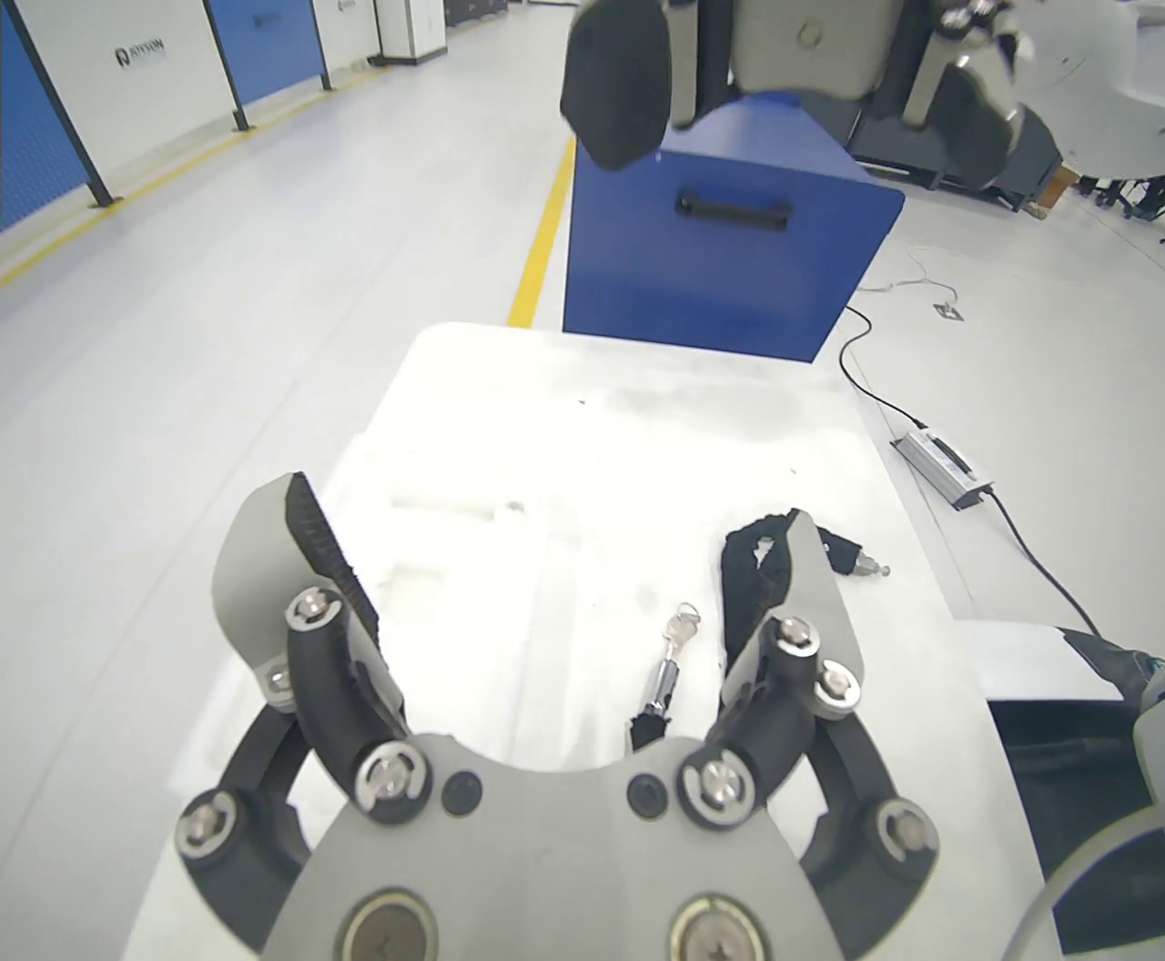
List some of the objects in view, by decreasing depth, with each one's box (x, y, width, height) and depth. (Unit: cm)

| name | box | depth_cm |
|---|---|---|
| blue metal cabinet | [208, 0, 117, 104] | 307.0 |
| silver power adapter | [893, 428, 98, 83] | 126.7 |
| blue metal cabinet | [563, 98, 341, 263] | 54.7 |
| silver key | [663, 602, 38, 59] | 36.7 |

